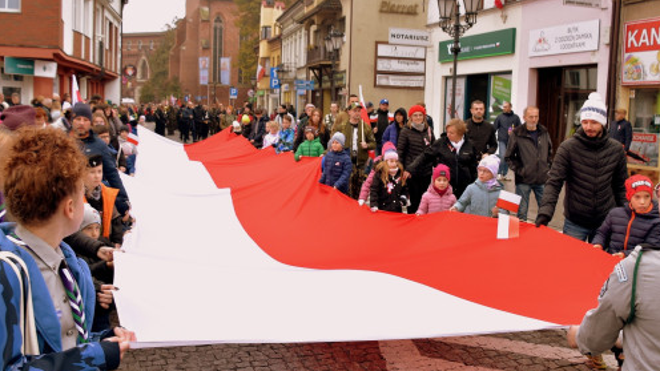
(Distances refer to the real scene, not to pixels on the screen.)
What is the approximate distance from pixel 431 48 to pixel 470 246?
76.9 ft

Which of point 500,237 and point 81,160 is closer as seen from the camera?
point 81,160

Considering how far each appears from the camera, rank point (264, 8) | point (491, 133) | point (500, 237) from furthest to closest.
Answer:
1. point (264, 8)
2. point (491, 133)
3. point (500, 237)

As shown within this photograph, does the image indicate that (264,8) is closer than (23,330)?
No

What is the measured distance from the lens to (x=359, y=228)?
7622 mm

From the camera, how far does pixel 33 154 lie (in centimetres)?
246

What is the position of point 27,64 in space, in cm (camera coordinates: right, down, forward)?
(-1178, -471, 2908)

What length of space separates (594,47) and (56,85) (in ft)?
79.1

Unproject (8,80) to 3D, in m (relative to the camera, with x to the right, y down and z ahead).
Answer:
(-12.81, -4.19, 29.80)

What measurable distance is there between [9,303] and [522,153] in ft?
30.0

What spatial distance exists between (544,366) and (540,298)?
1313 millimetres

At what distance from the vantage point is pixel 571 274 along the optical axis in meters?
5.26

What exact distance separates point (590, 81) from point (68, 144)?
1854 cm

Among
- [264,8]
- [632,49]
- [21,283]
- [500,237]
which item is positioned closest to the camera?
[21,283]

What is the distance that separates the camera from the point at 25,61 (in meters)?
29.1

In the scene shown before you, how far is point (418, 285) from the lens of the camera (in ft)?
18.2

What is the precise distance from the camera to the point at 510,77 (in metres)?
23.0

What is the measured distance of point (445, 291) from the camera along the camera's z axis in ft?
17.8

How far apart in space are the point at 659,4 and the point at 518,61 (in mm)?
6060

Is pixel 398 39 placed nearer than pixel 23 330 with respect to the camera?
No

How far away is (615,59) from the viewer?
17.7 meters

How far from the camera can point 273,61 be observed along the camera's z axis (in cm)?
7081

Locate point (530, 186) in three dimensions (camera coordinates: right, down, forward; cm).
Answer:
(292, 2, 1083)
